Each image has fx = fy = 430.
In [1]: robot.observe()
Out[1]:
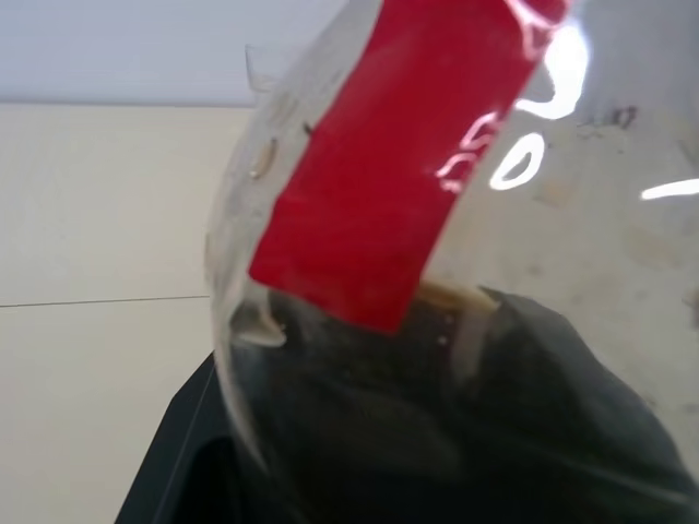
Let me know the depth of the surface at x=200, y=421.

~0.067 metres

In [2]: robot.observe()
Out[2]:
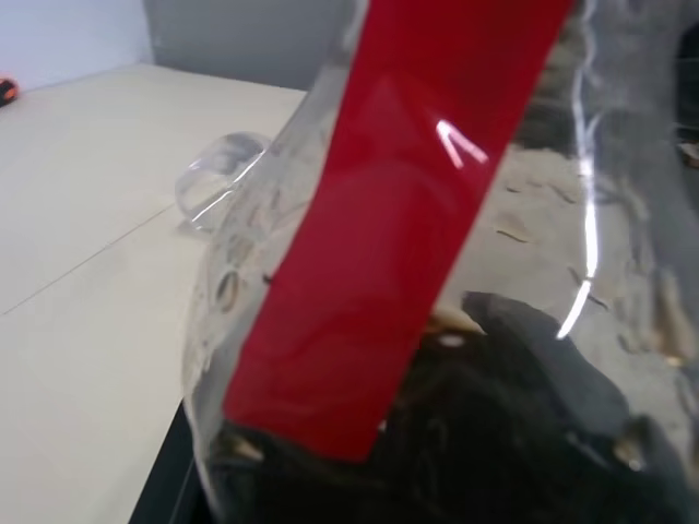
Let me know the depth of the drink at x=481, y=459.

~0.074 metres

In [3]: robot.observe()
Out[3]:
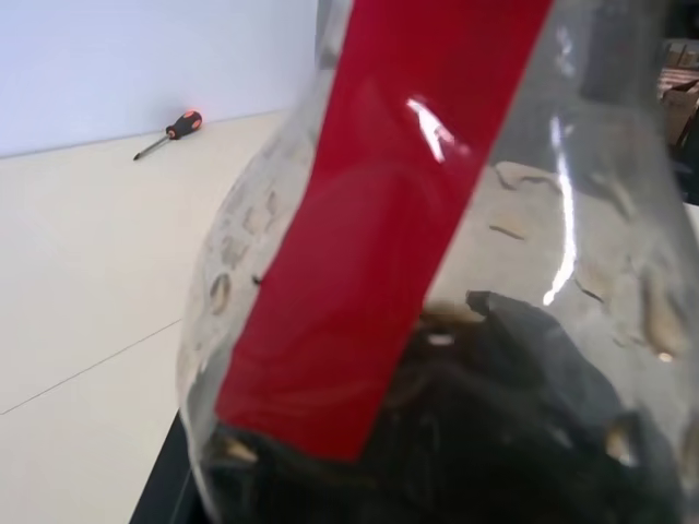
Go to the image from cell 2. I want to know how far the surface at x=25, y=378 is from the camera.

~0.239 metres

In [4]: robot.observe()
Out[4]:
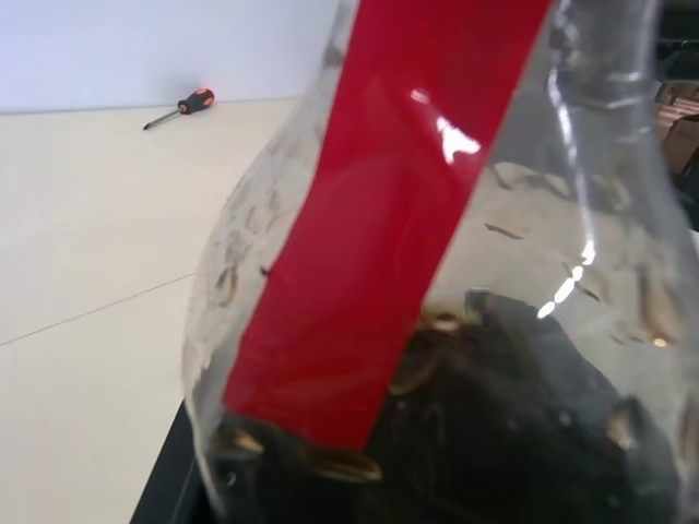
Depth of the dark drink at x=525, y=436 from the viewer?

~0.079 metres

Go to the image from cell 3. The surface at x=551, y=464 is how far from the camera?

~0.078 metres

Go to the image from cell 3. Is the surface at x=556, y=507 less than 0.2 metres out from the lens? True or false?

True

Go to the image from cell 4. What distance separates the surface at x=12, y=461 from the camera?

~0.193 metres

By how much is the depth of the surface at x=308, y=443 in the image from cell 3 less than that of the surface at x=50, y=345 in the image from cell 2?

0.187 metres

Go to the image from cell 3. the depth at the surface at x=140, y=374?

~0.263 metres

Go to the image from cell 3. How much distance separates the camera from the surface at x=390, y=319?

~0.088 metres

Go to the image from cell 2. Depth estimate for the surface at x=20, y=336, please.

~0.261 metres

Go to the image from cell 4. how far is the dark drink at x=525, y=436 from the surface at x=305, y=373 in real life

~0.043 metres

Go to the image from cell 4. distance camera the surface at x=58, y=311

~0.275 metres

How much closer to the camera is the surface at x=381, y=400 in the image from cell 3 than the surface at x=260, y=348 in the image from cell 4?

0.034 metres

